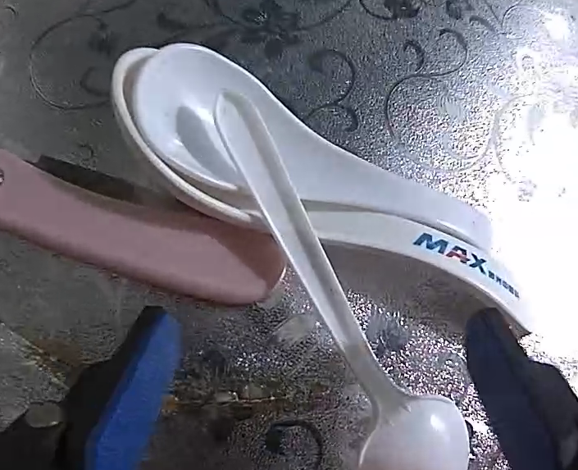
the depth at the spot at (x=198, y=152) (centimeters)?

around 13cm

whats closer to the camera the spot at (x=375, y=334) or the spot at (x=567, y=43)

the spot at (x=375, y=334)

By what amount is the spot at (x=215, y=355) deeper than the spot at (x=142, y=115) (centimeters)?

around 2cm

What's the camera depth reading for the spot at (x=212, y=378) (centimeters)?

around 14cm

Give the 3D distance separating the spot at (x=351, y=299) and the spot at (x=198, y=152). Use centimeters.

around 6cm

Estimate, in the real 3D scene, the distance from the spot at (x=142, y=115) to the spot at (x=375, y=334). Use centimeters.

around 9cm

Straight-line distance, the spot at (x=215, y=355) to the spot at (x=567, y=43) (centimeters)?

around 20cm

